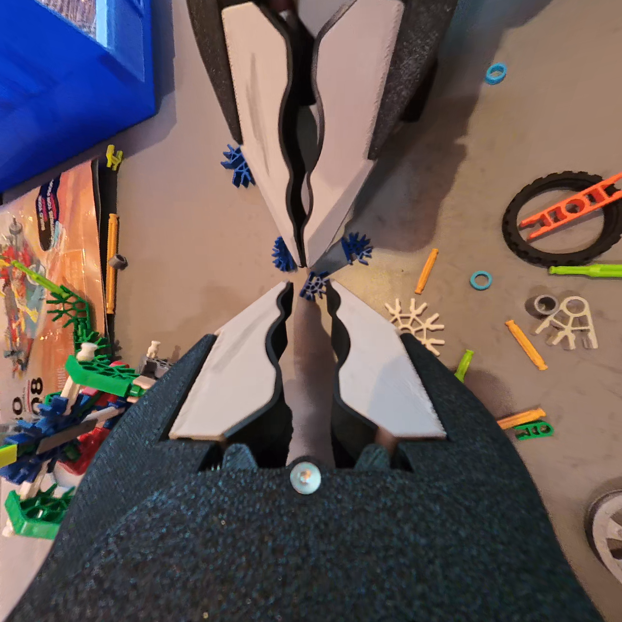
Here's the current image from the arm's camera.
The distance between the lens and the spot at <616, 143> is 123 millimeters.
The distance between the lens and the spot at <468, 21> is 150 millimeters.
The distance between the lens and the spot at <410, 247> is 148 millimeters.
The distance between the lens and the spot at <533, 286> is 127 millimeters.
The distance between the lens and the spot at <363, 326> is 99 millimeters.
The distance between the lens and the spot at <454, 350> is 136 millimeters.
